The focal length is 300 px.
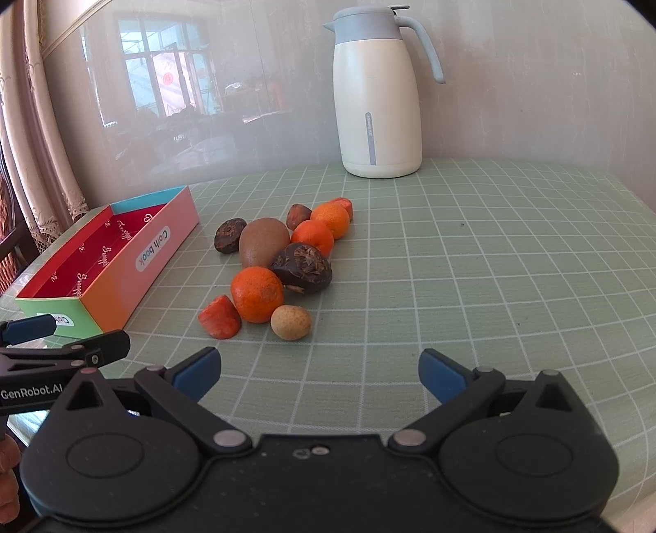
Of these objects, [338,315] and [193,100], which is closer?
[338,315]

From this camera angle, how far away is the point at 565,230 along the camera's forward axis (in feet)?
0.877

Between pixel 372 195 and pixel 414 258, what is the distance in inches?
5.84

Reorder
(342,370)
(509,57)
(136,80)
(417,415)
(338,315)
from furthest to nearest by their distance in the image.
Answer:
(136,80), (509,57), (338,315), (342,370), (417,415)

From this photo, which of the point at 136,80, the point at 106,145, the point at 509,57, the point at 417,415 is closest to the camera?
the point at 417,415

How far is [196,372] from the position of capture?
0.336ft

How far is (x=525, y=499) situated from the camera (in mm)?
33

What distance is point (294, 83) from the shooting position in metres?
0.472

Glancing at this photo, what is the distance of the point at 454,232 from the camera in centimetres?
29.5

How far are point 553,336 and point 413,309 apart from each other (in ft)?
0.370

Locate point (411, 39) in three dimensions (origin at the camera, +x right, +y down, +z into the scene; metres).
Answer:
(0.150, -0.402, 0.380)

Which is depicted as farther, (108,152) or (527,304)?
(108,152)

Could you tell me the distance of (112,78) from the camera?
472mm

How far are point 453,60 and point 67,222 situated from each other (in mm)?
1007

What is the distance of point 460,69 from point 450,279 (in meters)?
0.419

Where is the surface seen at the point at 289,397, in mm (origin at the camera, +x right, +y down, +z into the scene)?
(-20, 73, 176)

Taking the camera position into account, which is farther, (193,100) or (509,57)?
(193,100)

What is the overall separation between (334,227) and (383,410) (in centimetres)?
18.4

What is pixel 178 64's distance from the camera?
0.459 meters

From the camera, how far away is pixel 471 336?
0.190 metres

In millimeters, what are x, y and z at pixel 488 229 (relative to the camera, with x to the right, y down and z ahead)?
(179, -52, 290)

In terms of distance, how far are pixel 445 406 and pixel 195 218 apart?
41.1 centimetres

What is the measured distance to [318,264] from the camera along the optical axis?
0.234 metres
